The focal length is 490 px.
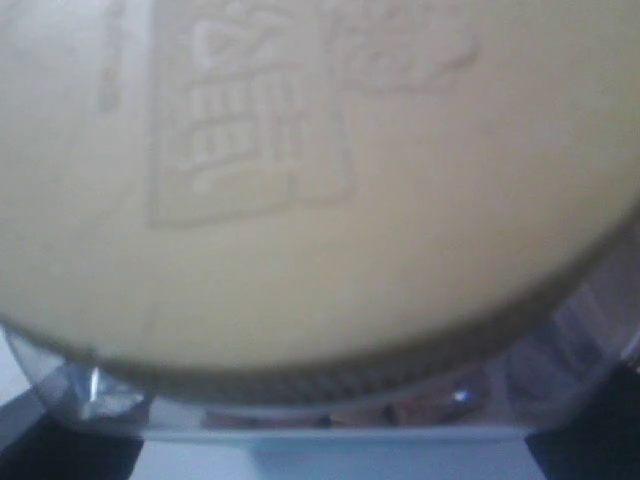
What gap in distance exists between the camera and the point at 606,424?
6.9 centimetres

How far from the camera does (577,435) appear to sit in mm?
67

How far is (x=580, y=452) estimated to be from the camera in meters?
0.063

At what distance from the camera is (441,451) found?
0.176 metres

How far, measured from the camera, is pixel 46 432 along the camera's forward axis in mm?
72

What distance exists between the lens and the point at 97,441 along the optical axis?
0.072 m

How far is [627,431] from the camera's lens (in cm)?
6.7

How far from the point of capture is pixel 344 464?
17.9 cm
